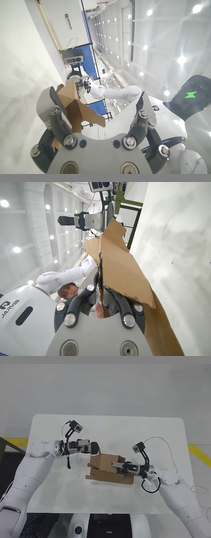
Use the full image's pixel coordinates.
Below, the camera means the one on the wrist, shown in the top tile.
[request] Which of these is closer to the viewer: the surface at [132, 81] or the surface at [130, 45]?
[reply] surface at [130, 45]
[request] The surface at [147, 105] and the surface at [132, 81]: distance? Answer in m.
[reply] 6.17
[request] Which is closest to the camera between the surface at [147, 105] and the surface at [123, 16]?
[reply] surface at [147, 105]
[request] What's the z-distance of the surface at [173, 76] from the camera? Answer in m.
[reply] 3.46
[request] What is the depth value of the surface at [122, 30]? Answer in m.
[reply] 5.06
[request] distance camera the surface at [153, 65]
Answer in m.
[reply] 4.12
